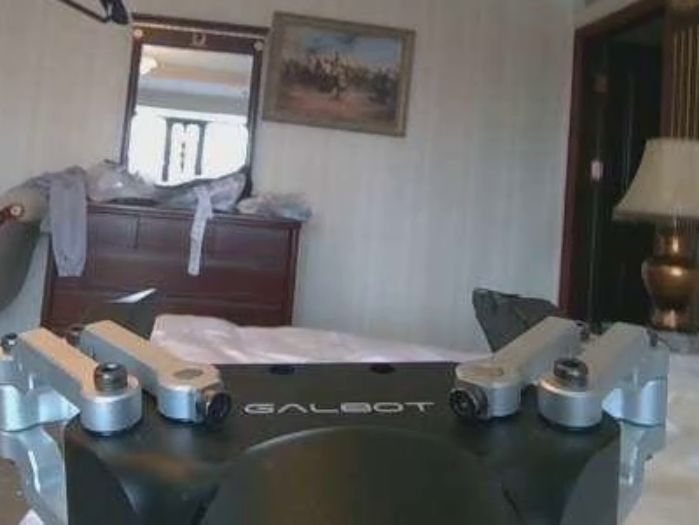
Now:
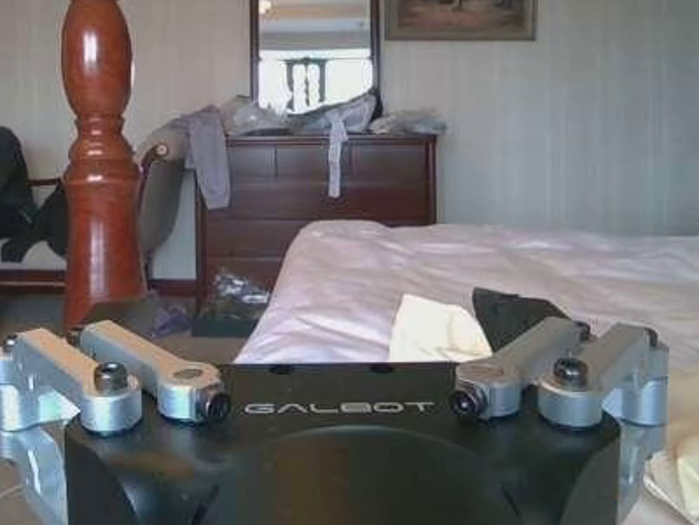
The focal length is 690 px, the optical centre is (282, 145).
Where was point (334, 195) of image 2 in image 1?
[193, 272]
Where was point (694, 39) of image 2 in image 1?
[544, 153]
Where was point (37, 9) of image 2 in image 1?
out of view
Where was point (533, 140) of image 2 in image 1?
[394, 233]
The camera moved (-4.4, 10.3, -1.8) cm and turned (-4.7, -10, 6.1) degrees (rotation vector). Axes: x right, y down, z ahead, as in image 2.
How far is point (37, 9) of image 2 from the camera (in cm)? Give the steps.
In image 1: out of view, so can't triangulate
Depth: about 390.9 cm
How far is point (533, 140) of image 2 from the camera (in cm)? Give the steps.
In image 1: (394, 233)
Lens distortion: small
With the camera's turn undone = (394, 233) rotated by (4.7, 10, -6.1) degrees = (527, 159)
Shift in y = 159 - 140 = 19 px
Pixels from centre = 159 - 145 = 14 px
Depth = (focal length * move down - pixels from centre * move ahead) / shift = (690 * 10.3 - 14 * (-1.8)) / 19 = (7107 - (-25.2)) / 19 = 7132.2 / 19 = 375.4 cm
